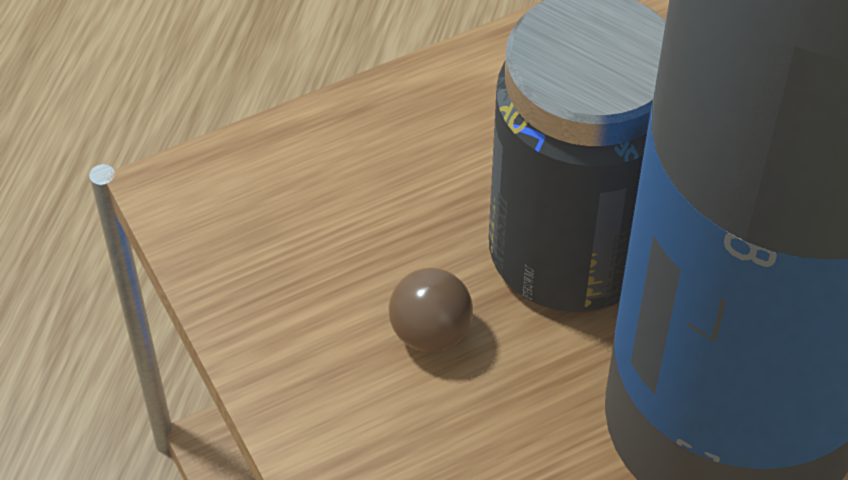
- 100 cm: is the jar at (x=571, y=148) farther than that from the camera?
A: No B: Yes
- A
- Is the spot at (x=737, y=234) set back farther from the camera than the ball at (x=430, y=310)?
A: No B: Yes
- A
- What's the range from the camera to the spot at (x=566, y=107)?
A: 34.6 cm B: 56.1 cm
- B
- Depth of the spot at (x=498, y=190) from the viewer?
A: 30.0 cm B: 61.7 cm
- B
